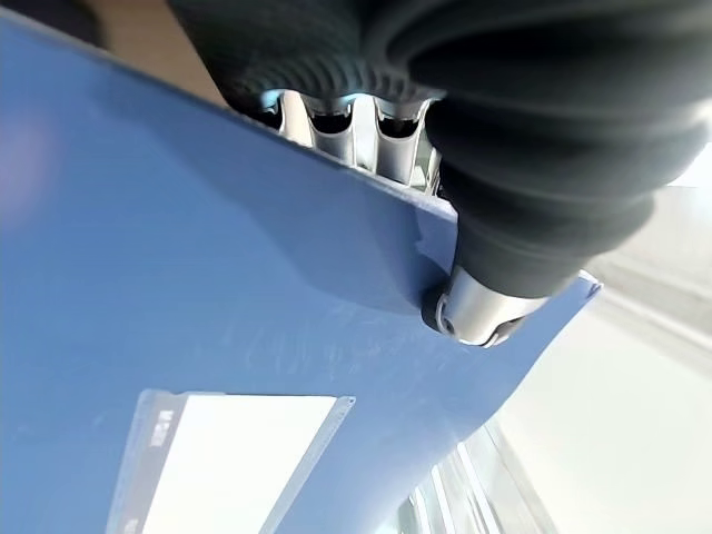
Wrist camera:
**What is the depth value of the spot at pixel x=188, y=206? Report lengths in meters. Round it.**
0.09 m.

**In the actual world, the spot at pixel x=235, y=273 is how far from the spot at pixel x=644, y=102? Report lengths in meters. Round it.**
0.09 m.

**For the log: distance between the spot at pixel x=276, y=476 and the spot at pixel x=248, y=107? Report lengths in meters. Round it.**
0.14 m.

